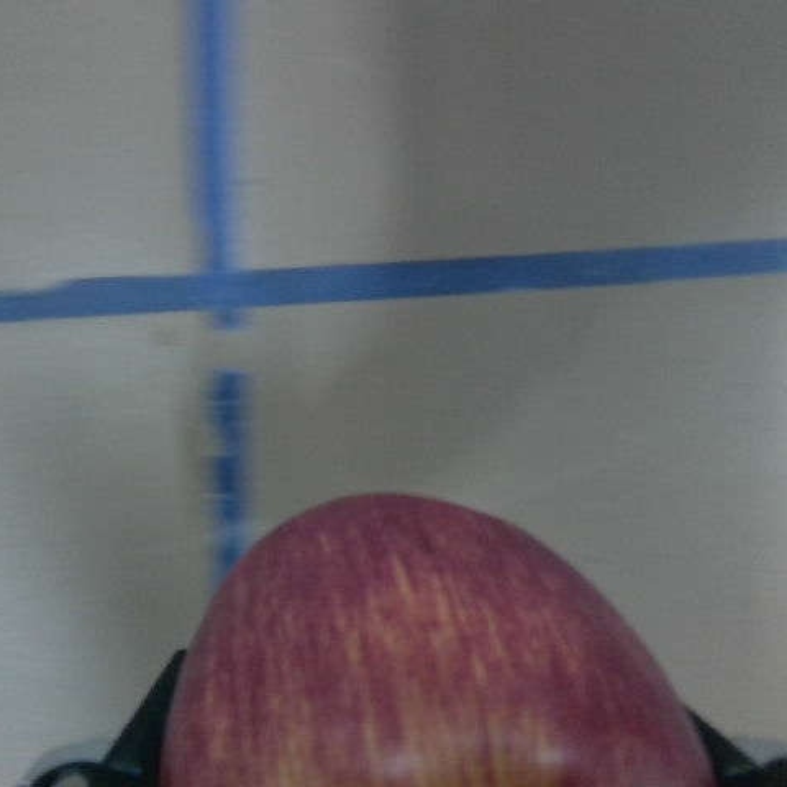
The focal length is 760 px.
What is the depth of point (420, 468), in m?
0.237
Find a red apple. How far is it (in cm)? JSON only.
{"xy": [402, 640], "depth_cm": 11.5}
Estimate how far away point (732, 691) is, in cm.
27.6
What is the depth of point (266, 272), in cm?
21.7
